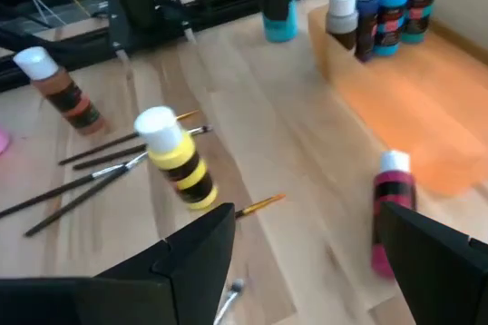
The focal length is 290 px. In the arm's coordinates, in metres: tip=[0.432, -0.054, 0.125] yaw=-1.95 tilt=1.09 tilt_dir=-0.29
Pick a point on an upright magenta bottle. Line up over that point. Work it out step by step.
Upright magenta bottle: pixel (394, 191)
Where the gripper would land: (329, 309)
Offset right in the image: about 0.057 m
Offset up in the image: about 0.075 m
Image right, in the arm's axes = (cos(yaw), sin(yaw)) = (cos(-1.95), sin(-1.95)) = (-0.370, -0.929)
Image up, in the arm's axes = (-sin(yaw), cos(yaw)) = (0.929, -0.370)
Move = offset right * image right + offset up * image up = 0.057 * (-0.370, -0.929) + 0.075 * (0.929, -0.370) = (0.049, -0.081) m
Target = tip + move = (0.432, -0.054) + (0.049, -0.081) = (0.481, -0.135) m
Length of the move = sqrt(0.049^2 + (-0.081)^2) = 0.095 m
Lined up already (within 0.02 m)? 0.095 >= 0.02, so no
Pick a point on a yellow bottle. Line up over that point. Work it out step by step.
Yellow bottle: pixel (180, 163)
Where the gripper would land: (329, 309)
Offset right in the image: about -0.100 m
Offset up in the image: about 0.086 m
Image right, in the arm's axes = (cos(yaw), sin(yaw)) = (cos(-1.95), sin(-1.95)) = (-0.370, -0.929)
Image up, in the arm's axes = (-sin(yaw), cos(yaw)) = (0.929, -0.370)
Move = offset right * image right + offset up * image up = -0.100 * (-0.370, -0.929) + 0.086 * (0.929, -0.370) = (0.117, 0.061) m
Target = tip + move = (0.432, -0.054) + (0.117, 0.061) = (0.549, 0.007) m
Length of the move = sqrt(0.117^2 + 0.061^2) = 0.132 m
Lined up already (within 0.02 m)? 0.132 >= 0.02, so no
